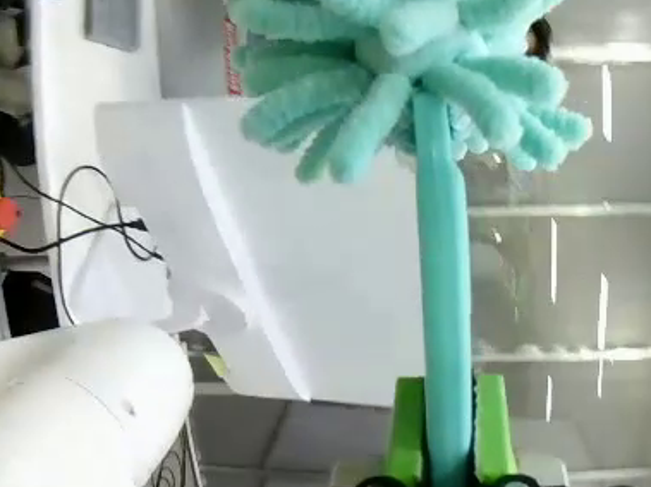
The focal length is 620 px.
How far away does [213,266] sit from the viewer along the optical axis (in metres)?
0.750

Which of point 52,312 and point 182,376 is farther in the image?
point 52,312

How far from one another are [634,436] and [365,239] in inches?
96.41

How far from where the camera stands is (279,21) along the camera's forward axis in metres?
0.124

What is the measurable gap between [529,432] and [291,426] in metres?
1.159

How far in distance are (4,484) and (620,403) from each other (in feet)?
9.075

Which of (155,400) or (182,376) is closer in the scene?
(155,400)

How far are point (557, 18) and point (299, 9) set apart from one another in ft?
8.271

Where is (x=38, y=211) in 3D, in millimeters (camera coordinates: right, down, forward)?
(-374, -41, 753)

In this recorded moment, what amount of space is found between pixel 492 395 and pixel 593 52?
251.3 cm

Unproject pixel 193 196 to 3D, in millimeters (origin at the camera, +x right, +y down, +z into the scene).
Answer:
(-145, -52, 672)

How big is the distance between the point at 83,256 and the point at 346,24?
28.85 inches

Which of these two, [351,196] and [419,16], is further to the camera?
[351,196]

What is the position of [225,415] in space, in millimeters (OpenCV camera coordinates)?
(-516, 878, 3078)

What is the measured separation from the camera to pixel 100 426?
332 millimetres

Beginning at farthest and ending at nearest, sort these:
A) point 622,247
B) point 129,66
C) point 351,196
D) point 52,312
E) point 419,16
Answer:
point 622,247 > point 129,66 > point 52,312 > point 351,196 > point 419,16

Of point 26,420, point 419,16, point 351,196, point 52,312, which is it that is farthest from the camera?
point 52,312

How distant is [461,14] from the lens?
0.118 meters

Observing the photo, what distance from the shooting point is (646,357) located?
2.446 m

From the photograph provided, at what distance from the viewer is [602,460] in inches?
102.10

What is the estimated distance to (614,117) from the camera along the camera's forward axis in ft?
7.563

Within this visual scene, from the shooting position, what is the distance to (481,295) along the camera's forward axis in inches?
102.36

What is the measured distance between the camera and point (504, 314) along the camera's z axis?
101.95 inches
